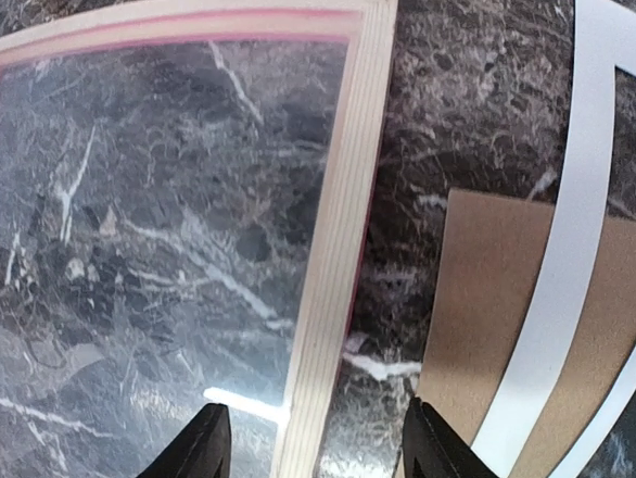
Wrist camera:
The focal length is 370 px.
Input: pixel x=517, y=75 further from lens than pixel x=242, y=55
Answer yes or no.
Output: no
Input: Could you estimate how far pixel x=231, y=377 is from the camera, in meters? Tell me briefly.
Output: It's roughly 0.159 meters from the lens.
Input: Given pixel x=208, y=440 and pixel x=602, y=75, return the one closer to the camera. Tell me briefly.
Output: The closer one is pixel x=208, y=440.
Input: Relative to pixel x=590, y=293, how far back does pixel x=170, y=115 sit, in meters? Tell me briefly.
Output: Looks like 0.044 meters.
